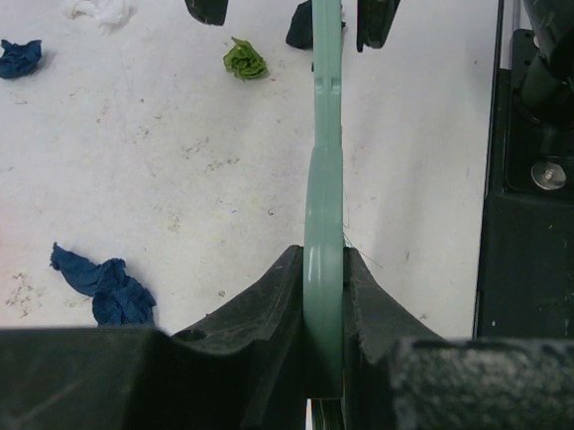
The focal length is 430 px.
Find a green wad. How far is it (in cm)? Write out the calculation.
Pixel: (244, 61)
Opposite edges: (230, 71), (255, 50)
Apparent size = √((255 - 230)² + (71 - 50)²) = 33 px
Real size ≈ 3.3 cm
Depth = focal length · real size / apparent size = 430 · 3.3 / 33 = 43.0 cm
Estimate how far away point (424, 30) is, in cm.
46.2
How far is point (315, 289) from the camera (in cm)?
10.3
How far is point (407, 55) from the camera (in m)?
0.445
